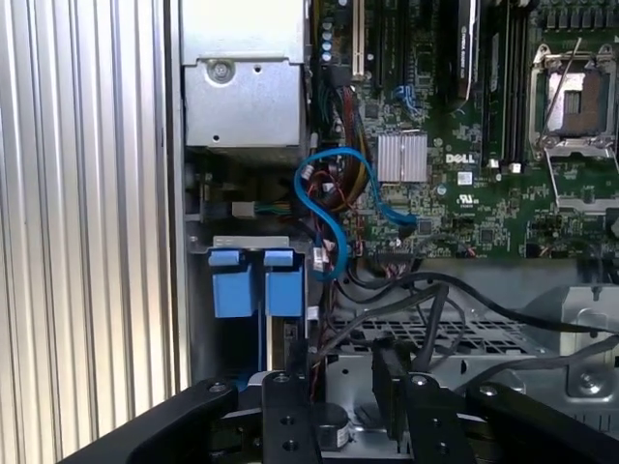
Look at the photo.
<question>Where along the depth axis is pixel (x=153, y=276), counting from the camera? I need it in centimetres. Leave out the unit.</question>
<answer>38.1</answer>
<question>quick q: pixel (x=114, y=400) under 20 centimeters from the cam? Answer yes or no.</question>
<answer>no</answer>
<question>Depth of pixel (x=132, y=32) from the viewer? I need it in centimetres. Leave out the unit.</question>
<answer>36.3</answer>
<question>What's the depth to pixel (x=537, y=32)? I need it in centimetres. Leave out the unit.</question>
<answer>33.7</answer>
